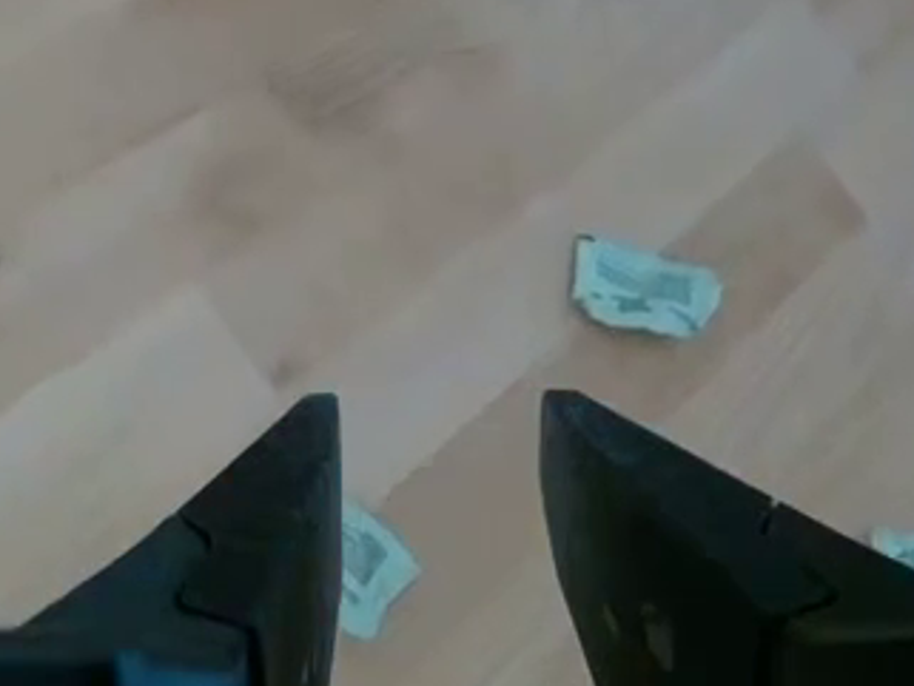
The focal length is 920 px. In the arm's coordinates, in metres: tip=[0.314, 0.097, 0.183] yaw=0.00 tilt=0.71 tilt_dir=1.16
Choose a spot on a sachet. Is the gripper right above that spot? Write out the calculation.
Sachet: pixel (365, 565)
Where the gripper would land: (186, 488)
Gap right in the image: about 0.056 m
Gap up in the image: about -0.022 m
Image right, in the arm's axes = (cos(yaw), sin(yaw)) = (cos(0.00), sin(0.00)) = (1.000, 0.000)
Image up, in the arm's axes = (-sin(yaw), cos(yaw)) = (0.000, 1.000)
Move = gap right * image right + gap up * image up = 0.056 * (1.000, 0.000) + (-0.022) * (0.000, 1.000) = (0.056, -0.022) m
Target = tip + move = (0.314, 0.097) + (0.056, -0.022) = (0.370, 0.075) m
Distance to move = sqrt(0.056^2 + (-0.022)^2) = 0.060 m
Lined up (within 0.02 m)? 0.060 >= 0.02, so no
